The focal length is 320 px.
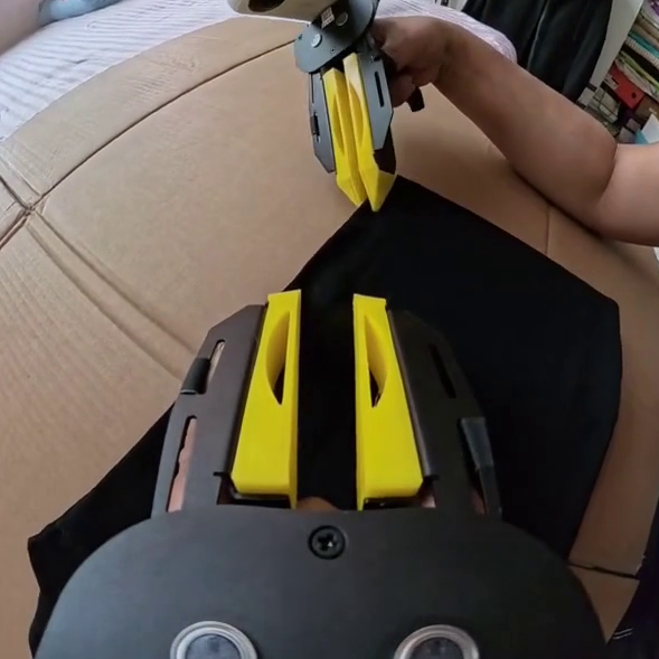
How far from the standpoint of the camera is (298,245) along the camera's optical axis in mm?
292

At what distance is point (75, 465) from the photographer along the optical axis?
198 mm

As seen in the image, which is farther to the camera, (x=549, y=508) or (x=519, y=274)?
(x=519, y=274)

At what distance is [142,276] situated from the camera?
10.52 inches

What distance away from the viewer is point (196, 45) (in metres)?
0.497

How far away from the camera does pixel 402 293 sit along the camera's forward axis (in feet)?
0.811

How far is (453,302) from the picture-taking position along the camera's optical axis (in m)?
0.249

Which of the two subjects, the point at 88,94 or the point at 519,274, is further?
the point at 88,94

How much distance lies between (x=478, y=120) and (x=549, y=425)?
1.125 ft

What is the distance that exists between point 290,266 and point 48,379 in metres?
0.256

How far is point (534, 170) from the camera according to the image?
32.6 cm

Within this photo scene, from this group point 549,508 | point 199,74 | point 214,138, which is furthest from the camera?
point 199,74

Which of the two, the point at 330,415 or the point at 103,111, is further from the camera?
the point at 103,111

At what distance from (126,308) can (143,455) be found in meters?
0.138

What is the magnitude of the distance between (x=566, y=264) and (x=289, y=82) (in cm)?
50.4

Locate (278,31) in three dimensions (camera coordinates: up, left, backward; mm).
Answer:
(711, 119, -538)

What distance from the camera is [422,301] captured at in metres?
0.246

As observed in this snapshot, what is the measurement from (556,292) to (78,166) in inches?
24.49

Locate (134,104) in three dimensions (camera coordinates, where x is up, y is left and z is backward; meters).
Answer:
(0.380, 0.335, -0.388)

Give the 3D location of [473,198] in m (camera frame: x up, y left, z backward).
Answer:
(0.155, -0.178, -0.340)

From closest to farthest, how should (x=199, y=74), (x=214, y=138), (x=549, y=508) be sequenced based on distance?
1. (x=549, y=508)
2. (x=214, y=138)
3. (x=199, y=74)

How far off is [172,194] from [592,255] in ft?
1.785

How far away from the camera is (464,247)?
0.272 metres
